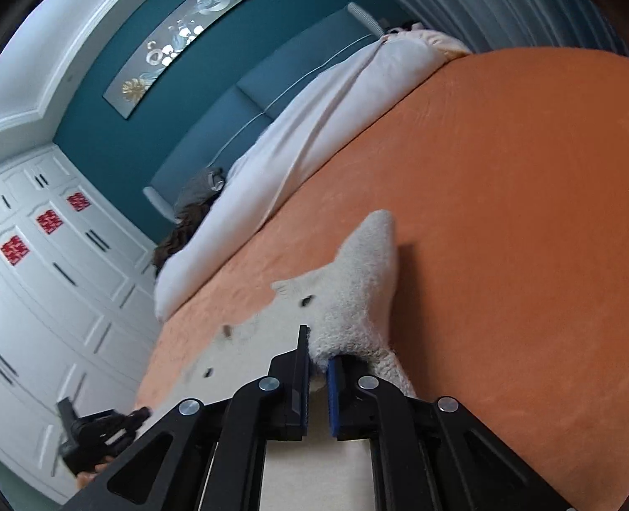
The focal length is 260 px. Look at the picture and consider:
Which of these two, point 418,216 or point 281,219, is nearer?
point 418,216

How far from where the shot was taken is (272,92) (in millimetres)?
1348

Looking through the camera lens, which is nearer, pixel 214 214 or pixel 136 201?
pixel 214 214

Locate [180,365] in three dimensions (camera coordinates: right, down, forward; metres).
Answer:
(-0.319, 0.256, 0.510)

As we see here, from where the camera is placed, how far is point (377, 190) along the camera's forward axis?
40.9 centimetres

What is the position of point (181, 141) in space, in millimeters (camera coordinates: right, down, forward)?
(-895, -785, 1453)

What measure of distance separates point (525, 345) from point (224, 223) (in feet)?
2.610

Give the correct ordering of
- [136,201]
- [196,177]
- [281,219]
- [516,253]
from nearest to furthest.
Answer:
[516,253], [281,219], [196,177], [136,201]

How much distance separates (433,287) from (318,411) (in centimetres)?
14.2

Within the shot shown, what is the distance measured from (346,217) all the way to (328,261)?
9.4 cm

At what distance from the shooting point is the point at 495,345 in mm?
134

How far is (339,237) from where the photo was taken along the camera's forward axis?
1.277ft

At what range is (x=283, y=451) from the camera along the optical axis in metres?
0.165

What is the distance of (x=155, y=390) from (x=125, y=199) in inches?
71.28

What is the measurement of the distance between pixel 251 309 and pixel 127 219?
2.043m

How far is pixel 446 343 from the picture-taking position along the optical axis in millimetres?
164

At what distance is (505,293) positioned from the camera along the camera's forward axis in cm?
15.2

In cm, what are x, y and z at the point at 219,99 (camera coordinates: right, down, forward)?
(-61.3, -101.5, 136.8)

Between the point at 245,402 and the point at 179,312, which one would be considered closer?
the point at 245,402

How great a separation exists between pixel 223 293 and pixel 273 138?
53.9 cm

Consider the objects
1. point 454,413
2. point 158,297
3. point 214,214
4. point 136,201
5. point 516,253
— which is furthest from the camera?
point 136,201

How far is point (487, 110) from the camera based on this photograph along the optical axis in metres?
0.337

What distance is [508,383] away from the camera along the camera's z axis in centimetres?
11.0
